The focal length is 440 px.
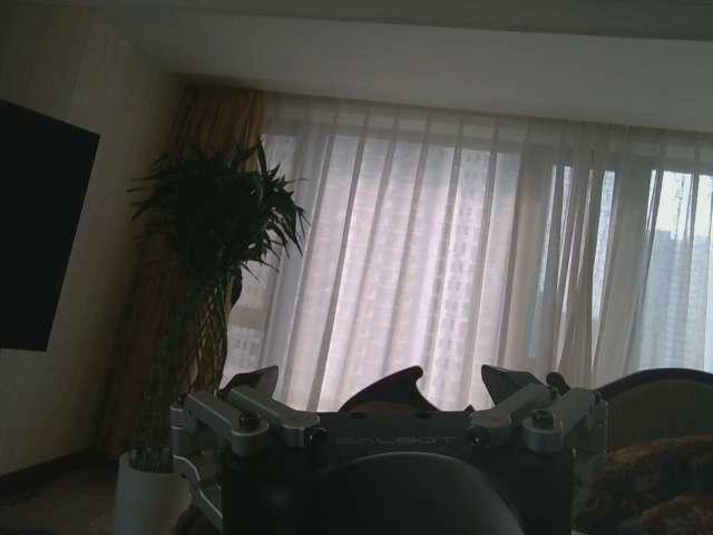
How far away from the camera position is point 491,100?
2223 mm

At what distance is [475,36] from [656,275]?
1571mm

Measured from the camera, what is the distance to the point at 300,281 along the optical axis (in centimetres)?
254.0

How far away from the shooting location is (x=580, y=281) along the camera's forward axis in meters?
2.318

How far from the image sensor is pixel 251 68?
2300 mm

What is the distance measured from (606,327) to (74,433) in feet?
9.366

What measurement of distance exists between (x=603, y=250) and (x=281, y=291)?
178.9 centimetres

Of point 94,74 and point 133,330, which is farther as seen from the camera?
point 133,330

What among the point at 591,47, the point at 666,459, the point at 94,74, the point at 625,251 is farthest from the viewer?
the point at 625,251

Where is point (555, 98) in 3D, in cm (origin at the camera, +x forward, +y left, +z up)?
(209.1, -94.0, 83.8)

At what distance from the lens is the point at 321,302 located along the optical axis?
250.4cm

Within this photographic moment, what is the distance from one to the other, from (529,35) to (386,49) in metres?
0.599

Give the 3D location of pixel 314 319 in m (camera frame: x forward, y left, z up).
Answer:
(2.496, 0.253, -0.261)

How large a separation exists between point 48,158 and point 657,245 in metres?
2.887

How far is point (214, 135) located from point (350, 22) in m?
1.166

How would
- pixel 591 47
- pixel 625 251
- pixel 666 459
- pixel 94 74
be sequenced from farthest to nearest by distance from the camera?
pixel 625 251 > pixel 94 74 > pixel 591 47 > pixel 666 459

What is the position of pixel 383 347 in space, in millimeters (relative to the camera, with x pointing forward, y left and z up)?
(2417, -135, -406)

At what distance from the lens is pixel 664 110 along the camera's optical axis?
203.2 cm

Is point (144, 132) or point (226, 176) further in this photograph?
point (144, 132)

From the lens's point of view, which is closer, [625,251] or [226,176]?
[226,176]

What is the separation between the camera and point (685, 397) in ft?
5.249

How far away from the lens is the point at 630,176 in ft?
7.822

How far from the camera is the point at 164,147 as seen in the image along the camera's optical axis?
2580mm
